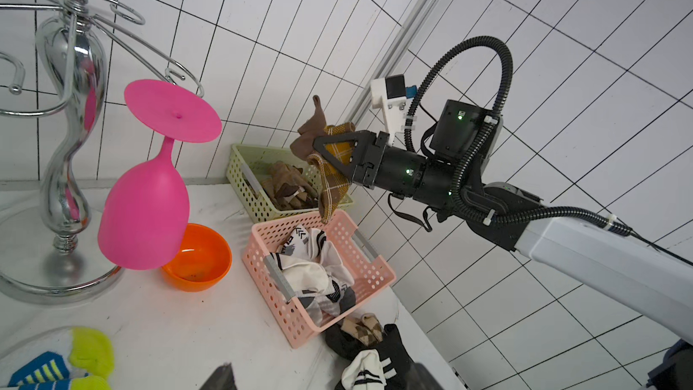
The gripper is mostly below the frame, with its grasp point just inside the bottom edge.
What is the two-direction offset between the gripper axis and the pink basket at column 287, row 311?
left by 4.0 cm; down by 26.0 cm

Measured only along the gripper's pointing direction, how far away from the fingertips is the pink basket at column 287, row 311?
29.3 cm

